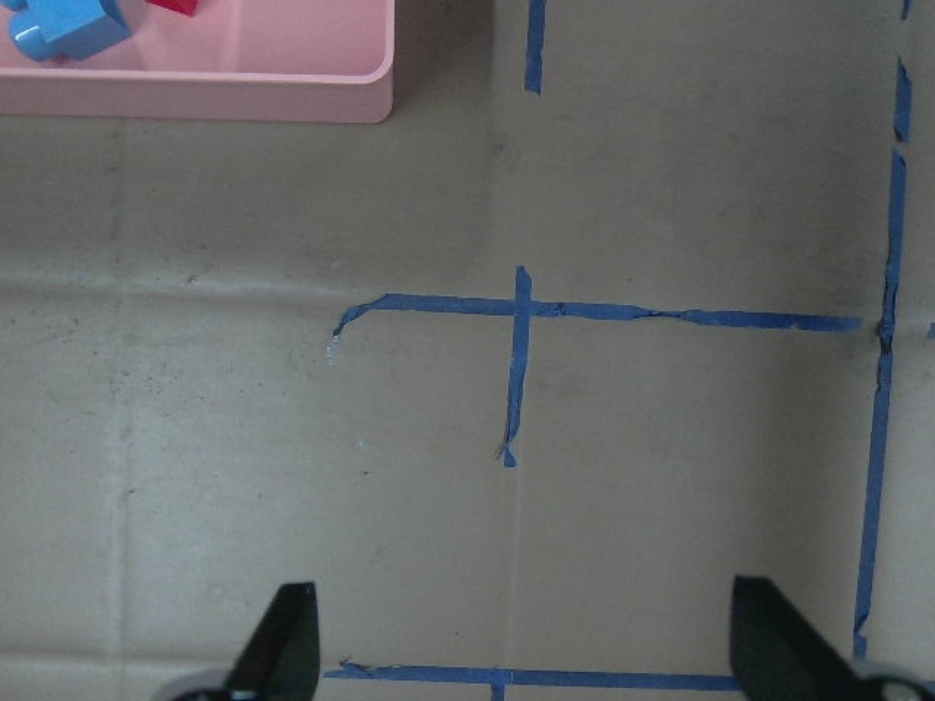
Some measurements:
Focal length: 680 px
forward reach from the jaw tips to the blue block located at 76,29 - 24 cm
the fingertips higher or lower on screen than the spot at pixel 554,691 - higher
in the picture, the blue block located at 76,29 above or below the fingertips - above
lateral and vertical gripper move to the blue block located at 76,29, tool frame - 23 cm left, then 21 cm up
